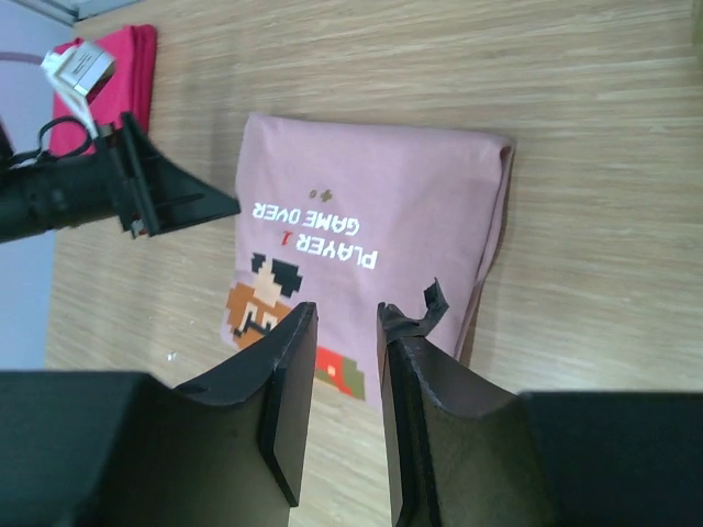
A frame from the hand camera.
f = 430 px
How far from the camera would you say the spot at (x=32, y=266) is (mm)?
696 mm
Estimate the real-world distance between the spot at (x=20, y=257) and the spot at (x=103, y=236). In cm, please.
20.5 cm
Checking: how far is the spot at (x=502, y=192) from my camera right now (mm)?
290 mm
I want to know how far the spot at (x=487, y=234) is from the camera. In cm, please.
29.2 cm
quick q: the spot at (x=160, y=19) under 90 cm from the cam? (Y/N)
Y
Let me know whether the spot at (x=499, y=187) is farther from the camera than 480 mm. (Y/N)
N
